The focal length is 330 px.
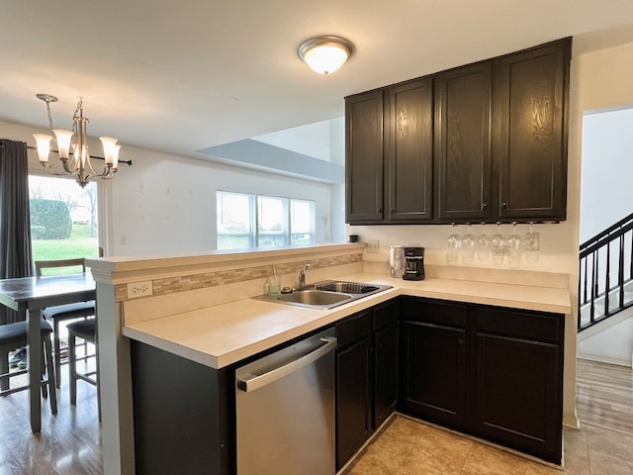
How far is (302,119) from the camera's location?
351 centimetres

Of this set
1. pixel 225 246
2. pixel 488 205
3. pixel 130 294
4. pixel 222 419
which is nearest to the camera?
pixel 222 419

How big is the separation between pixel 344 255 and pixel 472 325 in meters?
1.15

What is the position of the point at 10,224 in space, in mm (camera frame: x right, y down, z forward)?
(-3110, -136, 3395)

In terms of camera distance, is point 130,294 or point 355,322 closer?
point 130,294

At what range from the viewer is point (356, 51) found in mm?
2127

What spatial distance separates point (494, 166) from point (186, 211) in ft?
14.2

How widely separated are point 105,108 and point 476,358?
3651 millimetres

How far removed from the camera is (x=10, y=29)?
1852 millimetres

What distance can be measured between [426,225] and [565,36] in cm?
146

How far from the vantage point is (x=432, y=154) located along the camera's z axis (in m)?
2.46

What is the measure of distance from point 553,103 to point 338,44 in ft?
4.42

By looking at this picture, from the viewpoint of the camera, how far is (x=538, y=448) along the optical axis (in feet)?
6.13

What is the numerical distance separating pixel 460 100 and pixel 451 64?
248mm

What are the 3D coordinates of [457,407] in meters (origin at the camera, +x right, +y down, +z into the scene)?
(0.89, 1.07, 2.11)

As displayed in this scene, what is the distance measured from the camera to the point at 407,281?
2.57 metres

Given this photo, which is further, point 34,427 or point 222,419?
point 34,427

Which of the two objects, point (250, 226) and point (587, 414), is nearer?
point (587, 414)

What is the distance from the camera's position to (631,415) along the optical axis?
2.36 m

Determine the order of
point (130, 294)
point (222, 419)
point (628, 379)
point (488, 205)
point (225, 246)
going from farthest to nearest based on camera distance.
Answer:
point (225, 246)
point (628, 379)
point (488, 205)
point (130, 294)
point (222, 419)

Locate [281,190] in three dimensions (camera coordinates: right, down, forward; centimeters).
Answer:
(-72, -97, 688)

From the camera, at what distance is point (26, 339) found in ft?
7.69

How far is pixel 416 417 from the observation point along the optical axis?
2312 millimetres
